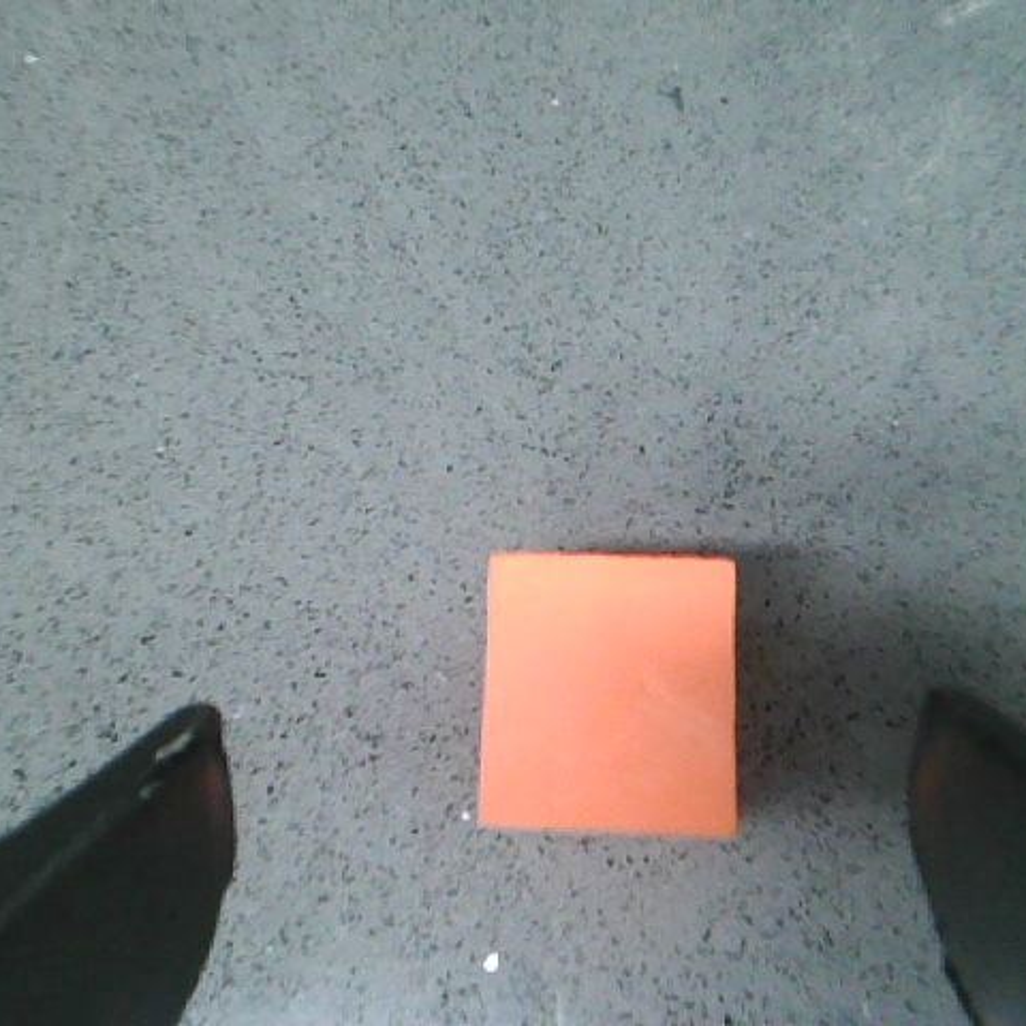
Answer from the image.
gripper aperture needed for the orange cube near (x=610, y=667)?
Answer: ~5.7 cm.
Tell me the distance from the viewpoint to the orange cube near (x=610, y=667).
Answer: ~24.4 cm.
